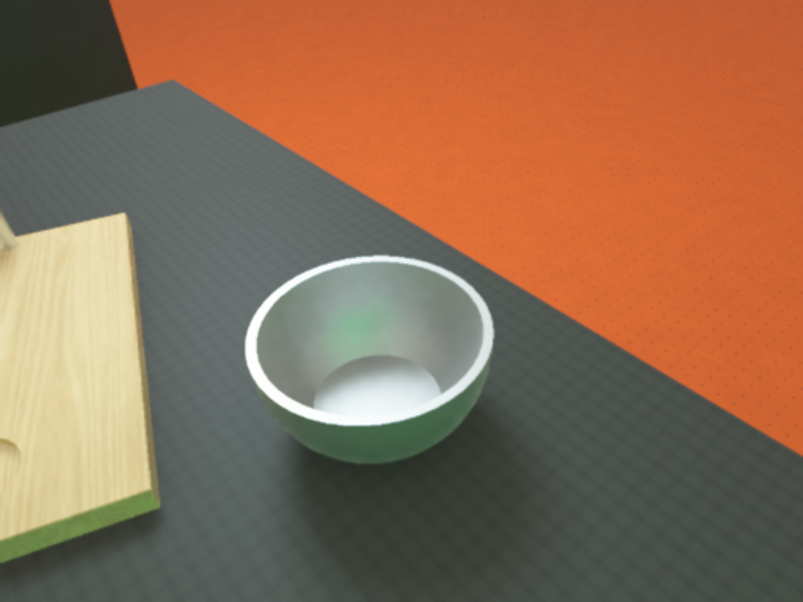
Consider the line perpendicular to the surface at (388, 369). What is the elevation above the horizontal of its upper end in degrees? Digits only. 90
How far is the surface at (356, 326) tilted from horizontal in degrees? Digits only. 57
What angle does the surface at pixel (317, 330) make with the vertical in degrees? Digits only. 25
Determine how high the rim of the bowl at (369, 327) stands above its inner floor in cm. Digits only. 4.3
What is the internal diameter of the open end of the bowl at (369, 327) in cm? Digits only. 8.9
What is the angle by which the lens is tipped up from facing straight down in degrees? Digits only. 50
